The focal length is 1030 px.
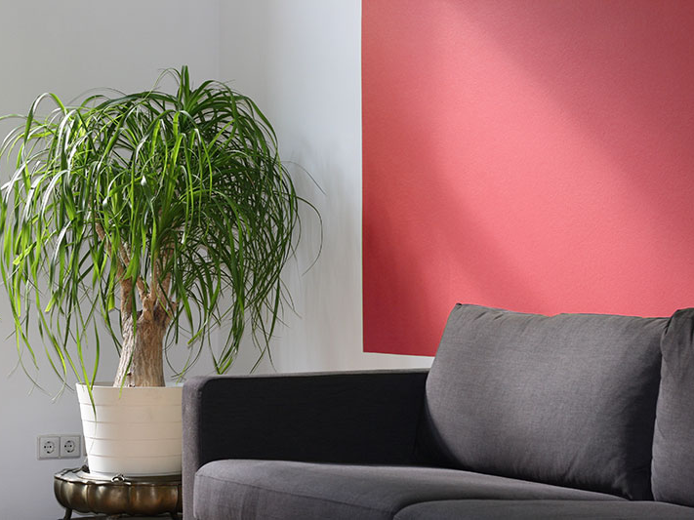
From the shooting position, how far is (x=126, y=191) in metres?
3.33

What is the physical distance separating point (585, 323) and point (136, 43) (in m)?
2.73

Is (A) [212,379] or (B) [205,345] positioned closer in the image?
(A) [212,379]

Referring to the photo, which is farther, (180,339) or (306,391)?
(180,339)

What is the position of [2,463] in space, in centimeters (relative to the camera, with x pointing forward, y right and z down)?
(408, -136, 81)

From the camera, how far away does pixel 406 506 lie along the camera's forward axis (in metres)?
1.95

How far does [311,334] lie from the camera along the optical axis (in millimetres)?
3953

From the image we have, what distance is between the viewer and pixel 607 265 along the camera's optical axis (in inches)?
107

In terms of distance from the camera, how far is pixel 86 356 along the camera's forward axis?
4.27 meters

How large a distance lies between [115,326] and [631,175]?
2.46m

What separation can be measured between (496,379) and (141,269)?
64.4 inches

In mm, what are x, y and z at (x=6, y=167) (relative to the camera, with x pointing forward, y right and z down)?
(4096, -1353, -368)

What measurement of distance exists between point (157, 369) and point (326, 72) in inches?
50.2

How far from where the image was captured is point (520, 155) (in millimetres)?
2993

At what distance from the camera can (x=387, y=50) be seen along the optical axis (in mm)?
3551

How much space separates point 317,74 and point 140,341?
1234 millimetres

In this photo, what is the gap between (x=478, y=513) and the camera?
6.02 feet

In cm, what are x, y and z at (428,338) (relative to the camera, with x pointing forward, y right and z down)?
(334, 26, 25)

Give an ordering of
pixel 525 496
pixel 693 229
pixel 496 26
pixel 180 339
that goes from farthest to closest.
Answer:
pixel 180 339 > pixel 496 26 > pixel 693 229 > pixel 525 496

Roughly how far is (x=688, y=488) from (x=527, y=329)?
0.64 metres

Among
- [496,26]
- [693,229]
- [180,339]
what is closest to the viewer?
[693,229]

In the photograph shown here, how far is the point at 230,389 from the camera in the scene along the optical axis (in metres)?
2.65

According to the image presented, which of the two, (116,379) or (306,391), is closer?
(306,391)
